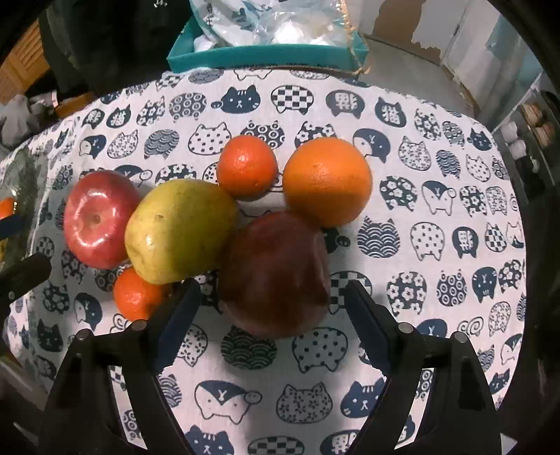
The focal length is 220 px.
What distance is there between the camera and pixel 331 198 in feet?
0.409

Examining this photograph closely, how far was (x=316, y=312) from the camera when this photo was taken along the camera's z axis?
0.099m

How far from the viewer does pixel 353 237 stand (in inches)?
6.38

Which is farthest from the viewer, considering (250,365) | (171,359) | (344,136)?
(344,136)

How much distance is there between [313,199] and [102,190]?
0.138 metres

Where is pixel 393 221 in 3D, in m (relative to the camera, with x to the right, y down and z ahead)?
(0.105, -0.004, 0.163)

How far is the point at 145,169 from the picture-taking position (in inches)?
6.95

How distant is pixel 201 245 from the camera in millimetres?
109

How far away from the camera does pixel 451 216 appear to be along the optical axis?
0.158 m

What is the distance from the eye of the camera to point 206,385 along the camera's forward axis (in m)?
0.122

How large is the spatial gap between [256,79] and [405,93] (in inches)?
6.65

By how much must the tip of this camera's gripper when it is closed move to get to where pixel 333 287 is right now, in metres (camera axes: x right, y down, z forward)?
(0.046, 0.008, 0.022)

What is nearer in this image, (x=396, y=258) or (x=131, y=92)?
(x=396, y=258)

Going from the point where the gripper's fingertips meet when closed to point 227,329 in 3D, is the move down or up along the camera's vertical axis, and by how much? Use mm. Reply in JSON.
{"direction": "down", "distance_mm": 38}

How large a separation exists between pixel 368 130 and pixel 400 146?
38 mm

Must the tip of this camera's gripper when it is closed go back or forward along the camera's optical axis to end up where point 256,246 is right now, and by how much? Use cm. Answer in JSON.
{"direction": "back", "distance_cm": 3.2}

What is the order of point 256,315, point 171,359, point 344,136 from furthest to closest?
point 344,136 > point 256,315 > point 171,359

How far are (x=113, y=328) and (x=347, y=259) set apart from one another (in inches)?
8.10

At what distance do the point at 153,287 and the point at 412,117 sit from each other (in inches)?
11.05

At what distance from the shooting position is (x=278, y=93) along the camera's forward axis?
0.599 feet

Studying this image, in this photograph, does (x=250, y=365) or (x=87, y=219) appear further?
(x=250, y=365)

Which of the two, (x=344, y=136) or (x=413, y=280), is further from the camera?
(x=344, y=136)

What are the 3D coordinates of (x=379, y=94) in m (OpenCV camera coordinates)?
(0.115, -0.139, 0.175)

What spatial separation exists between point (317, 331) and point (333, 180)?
10.5 cm

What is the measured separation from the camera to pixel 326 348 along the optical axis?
0.136m

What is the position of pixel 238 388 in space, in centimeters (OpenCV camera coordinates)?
(-2.3, 11.6, 12.2)

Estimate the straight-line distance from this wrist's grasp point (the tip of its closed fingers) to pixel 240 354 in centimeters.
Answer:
6.0
